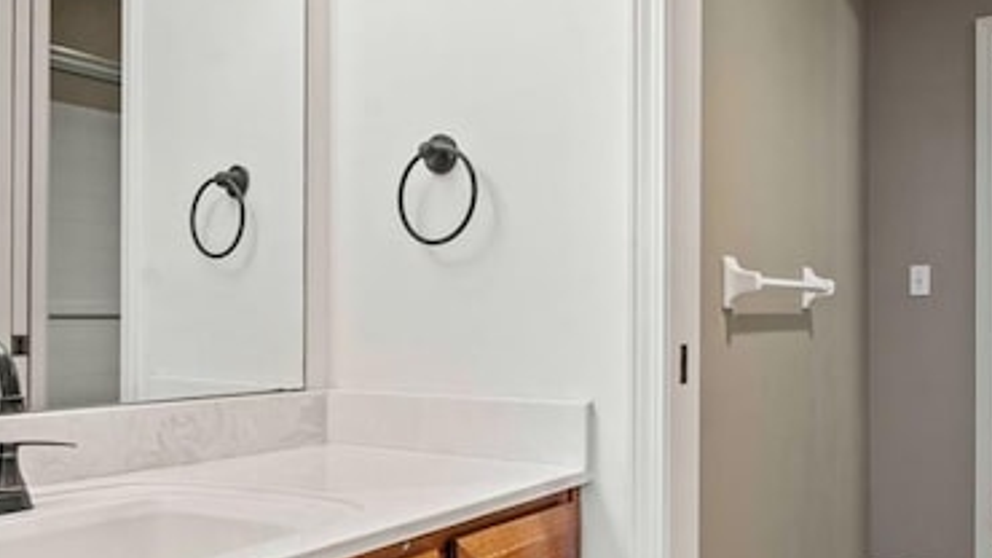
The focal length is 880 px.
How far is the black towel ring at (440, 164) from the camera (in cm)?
147.1
